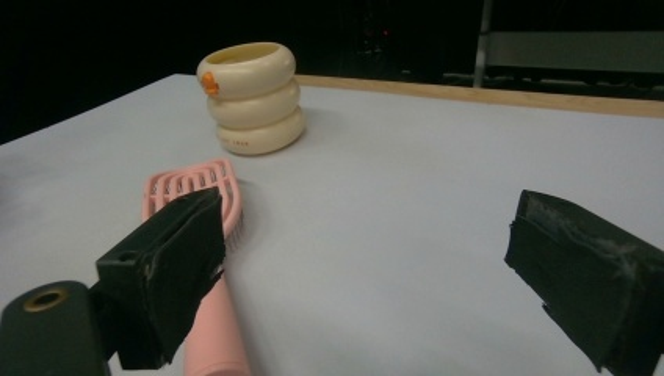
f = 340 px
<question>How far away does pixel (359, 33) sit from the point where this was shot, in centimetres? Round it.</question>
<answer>I'd say 175 centimetres.</answer>
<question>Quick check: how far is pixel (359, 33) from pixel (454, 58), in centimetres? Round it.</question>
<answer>roughly 50 centimetres</answer>
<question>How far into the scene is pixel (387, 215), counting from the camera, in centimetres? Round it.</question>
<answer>The depth is 27 centimetres.</answer>
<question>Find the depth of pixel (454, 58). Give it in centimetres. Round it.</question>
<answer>It's 166 centimetres away.</answer>
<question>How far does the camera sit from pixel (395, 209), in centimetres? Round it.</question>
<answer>Its depth is about 27 centimetres.</answer>
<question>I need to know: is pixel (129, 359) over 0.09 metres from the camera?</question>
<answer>no</answer>
